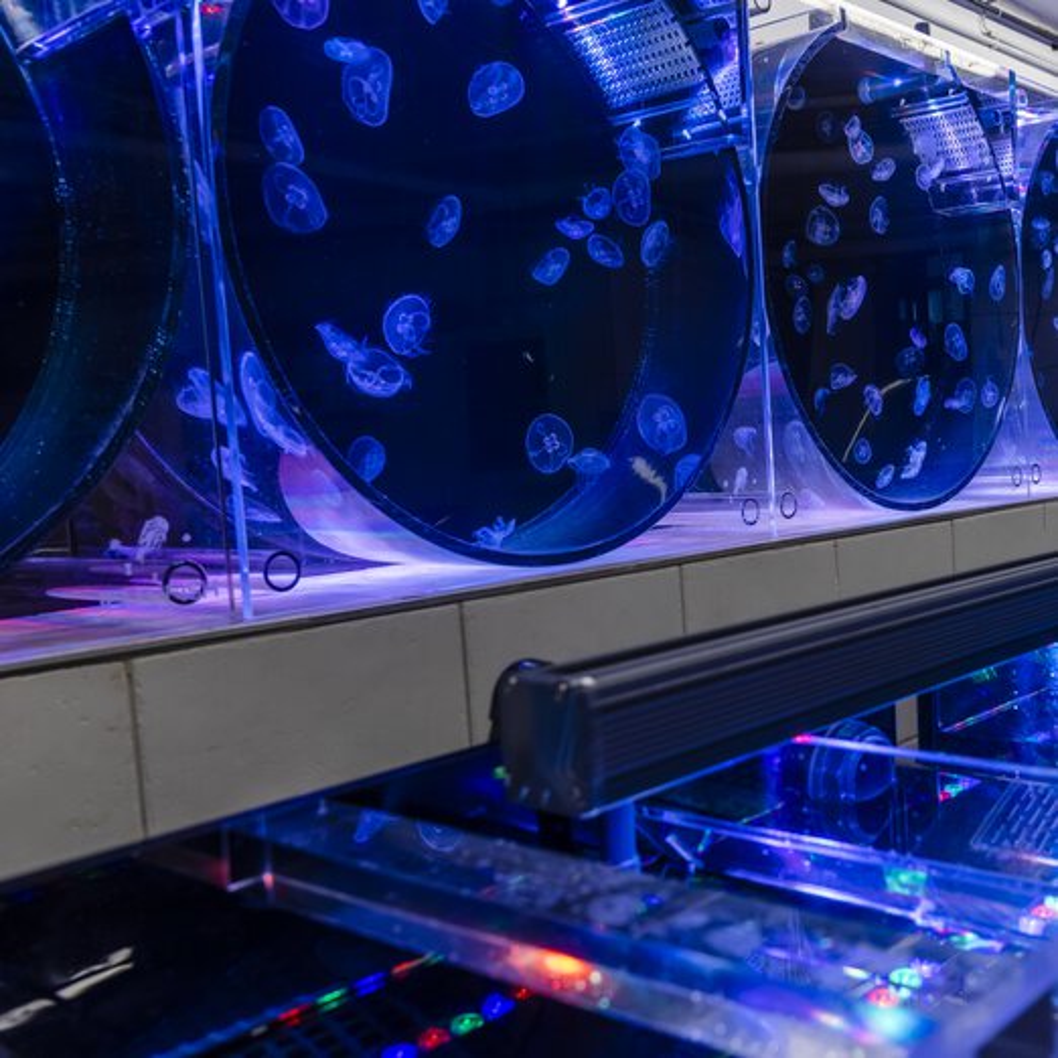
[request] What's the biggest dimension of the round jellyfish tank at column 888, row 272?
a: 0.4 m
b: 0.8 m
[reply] b: 0.8 m
